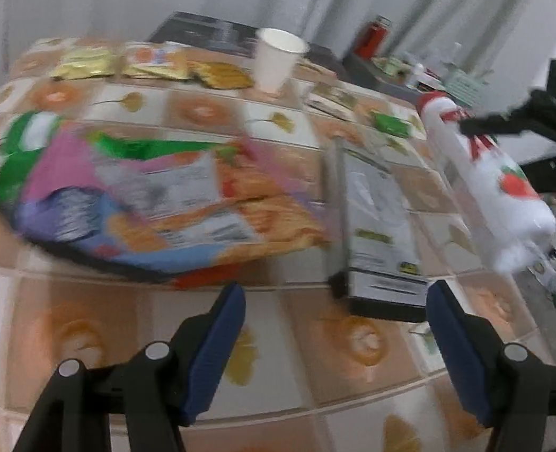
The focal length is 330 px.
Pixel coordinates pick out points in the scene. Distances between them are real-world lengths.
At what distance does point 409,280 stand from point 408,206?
15.8 cm

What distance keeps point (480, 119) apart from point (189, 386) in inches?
11.36

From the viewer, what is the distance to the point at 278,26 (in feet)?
3.131

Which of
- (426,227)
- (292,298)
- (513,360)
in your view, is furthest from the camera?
(426,227)

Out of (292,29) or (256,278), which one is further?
(292,29)

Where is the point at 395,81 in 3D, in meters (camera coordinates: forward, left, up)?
(1.065, -0.421, 0.536)

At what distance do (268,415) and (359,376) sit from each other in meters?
0.074

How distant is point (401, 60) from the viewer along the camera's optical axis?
3.855 feet

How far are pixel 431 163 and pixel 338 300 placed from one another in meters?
0.356

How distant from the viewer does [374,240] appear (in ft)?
0.895

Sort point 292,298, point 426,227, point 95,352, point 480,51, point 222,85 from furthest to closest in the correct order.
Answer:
1. point 480,51
2. point 222,85
3. point 426,227
4. point 292,298
5. point 95,352

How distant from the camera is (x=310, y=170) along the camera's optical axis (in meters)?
0.366

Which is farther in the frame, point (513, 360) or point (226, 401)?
point (226, 401)

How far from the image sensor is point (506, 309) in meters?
0.306

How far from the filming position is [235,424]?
0.170 meters

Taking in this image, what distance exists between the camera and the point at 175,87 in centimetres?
40.3

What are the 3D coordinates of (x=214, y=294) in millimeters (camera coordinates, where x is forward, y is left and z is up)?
(228, 46, -49)

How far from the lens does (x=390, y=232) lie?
0.933 feet

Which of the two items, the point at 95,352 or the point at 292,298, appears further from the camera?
the point at 292,298

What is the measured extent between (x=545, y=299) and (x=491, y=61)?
1191mm

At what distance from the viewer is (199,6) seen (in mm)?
885

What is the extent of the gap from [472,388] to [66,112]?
41.5 centimetres

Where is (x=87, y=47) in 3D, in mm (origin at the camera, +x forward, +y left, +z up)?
(374, 299, 253)
